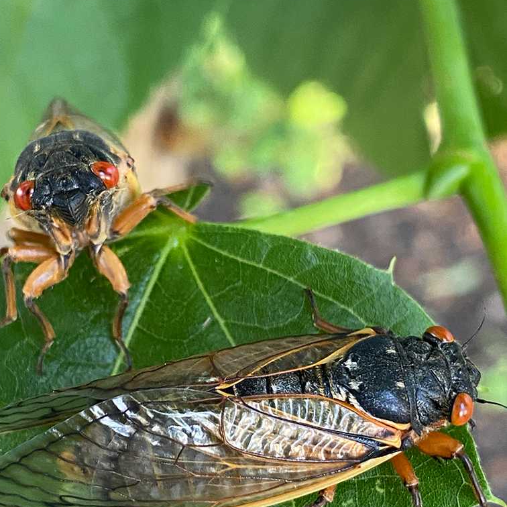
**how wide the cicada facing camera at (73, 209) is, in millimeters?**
14 millimeters

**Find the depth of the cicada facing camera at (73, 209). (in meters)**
0.085 meters

